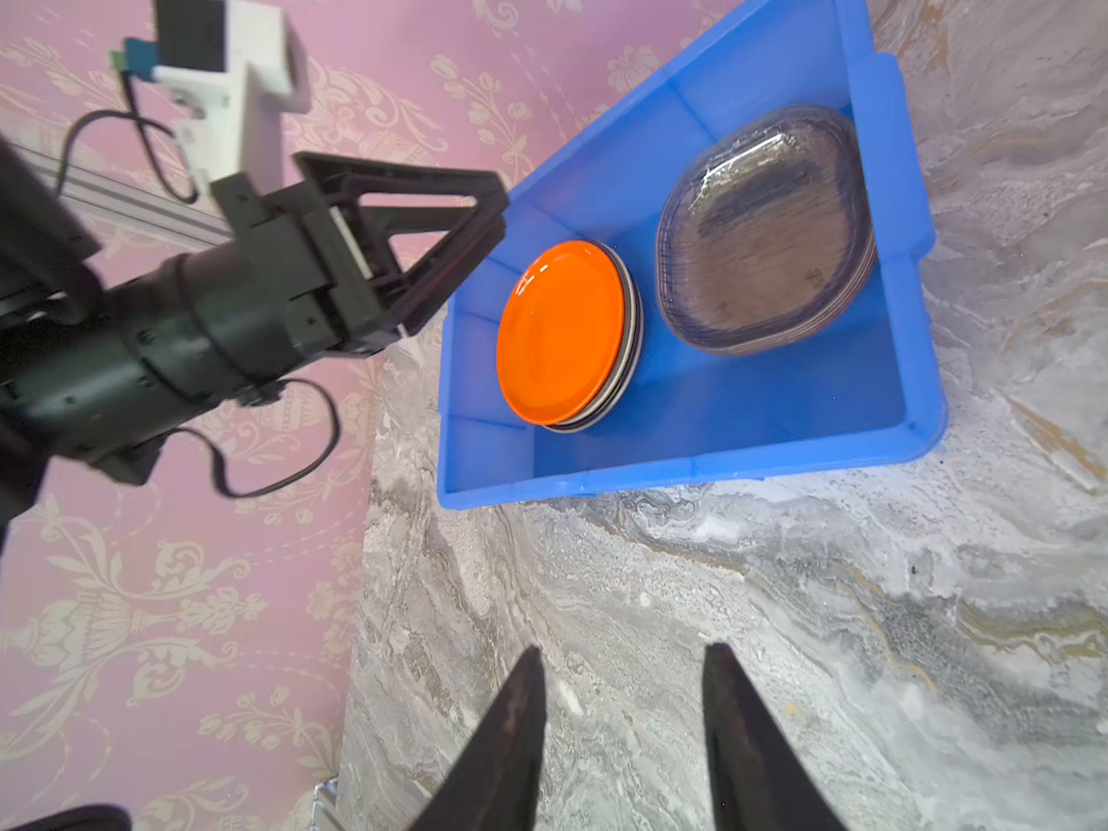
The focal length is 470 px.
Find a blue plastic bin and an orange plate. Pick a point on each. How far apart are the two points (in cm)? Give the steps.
Blue plastic bin: pixel (828, 402), depth ≈ 28.7 cm
Orange plate: pixel (560, 330), depth ≈ 41.3 cm
Difference across the image ≈ 19.0 cm
Depth difference = 41.3 - 28.7 = 12.6 cm
Distance = sqrt(difference across the image^2 + depth difference^2) = sqrt(19.0^2 + 12.6^2) = 22.8 cm
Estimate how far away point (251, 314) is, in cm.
19.2
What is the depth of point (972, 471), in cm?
24.0
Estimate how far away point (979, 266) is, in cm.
25.2
